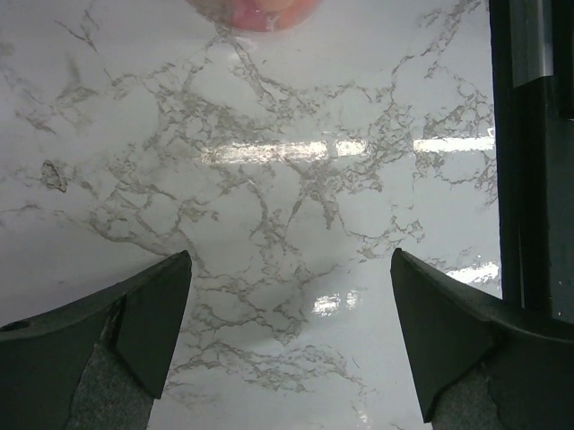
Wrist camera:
the spot at (446, 77) distance to camera - 19.6 centimetres
the spot at (220, 254) distance to camera - 15.9 centimetres
the spot at (64, 20) distance to camera - 13.8 centimetres
the spot at (126, 136) distance to camera - 14.6 centimetres
